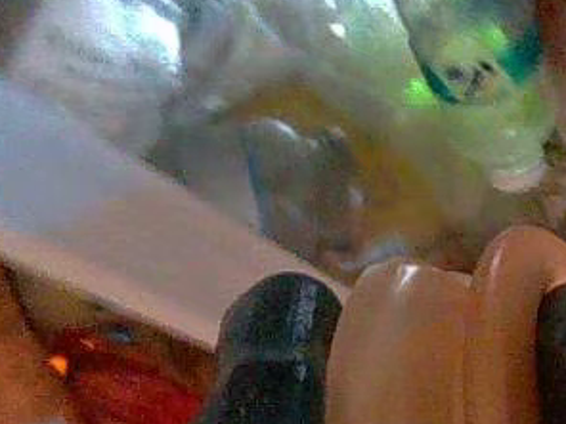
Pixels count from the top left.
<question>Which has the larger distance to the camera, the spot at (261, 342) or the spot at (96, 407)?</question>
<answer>The spot at (96, 407)</answer>
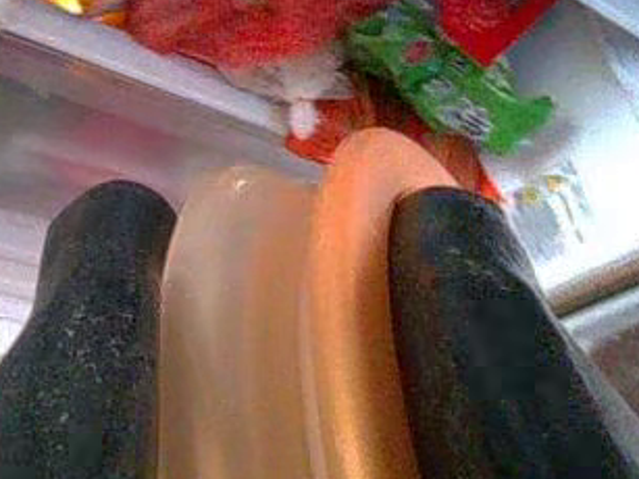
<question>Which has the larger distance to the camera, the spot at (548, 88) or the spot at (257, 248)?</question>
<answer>The spot at (548, 88)</answer>
